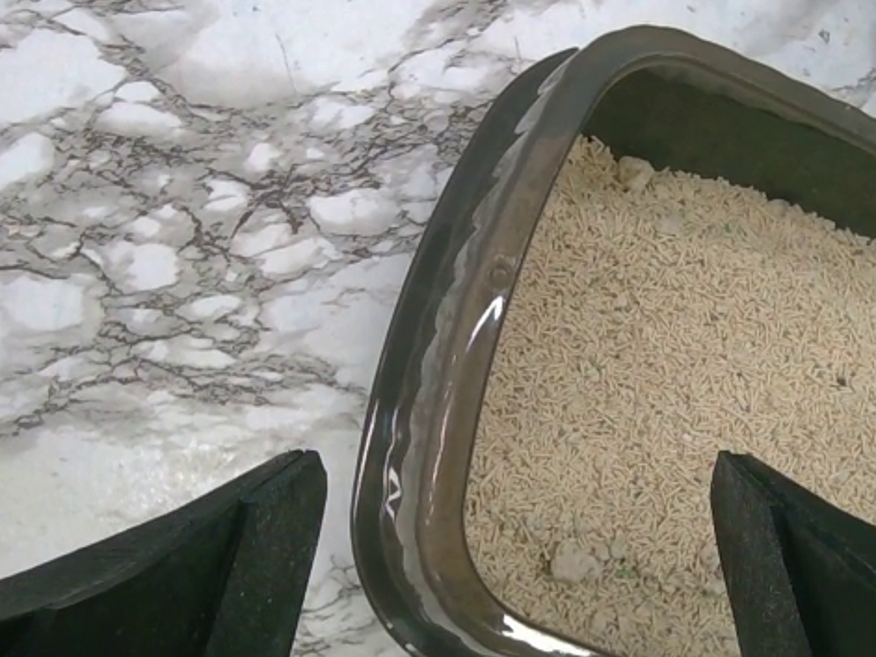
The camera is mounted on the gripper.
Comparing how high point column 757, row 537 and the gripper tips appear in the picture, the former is lower.
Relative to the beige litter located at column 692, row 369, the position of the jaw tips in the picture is lower.
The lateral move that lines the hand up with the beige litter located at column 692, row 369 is 2.9 inches right.
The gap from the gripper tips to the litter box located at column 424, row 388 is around 3.3 inches.
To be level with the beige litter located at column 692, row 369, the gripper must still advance 5.4 inches.
